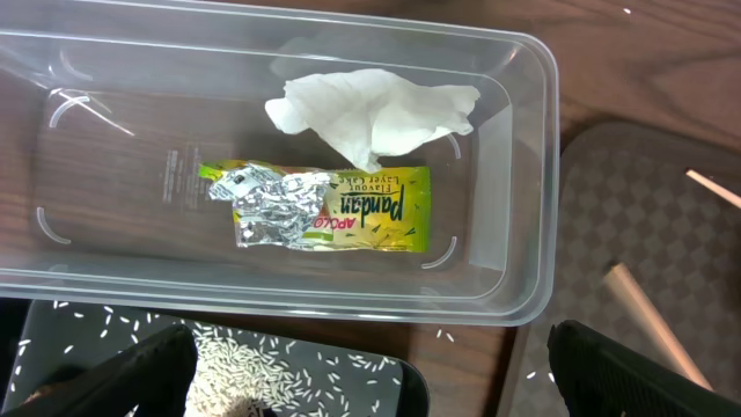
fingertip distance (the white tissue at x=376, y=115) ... 5.5 inches
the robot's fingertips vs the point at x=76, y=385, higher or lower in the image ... higher
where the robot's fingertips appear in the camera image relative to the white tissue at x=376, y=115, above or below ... below
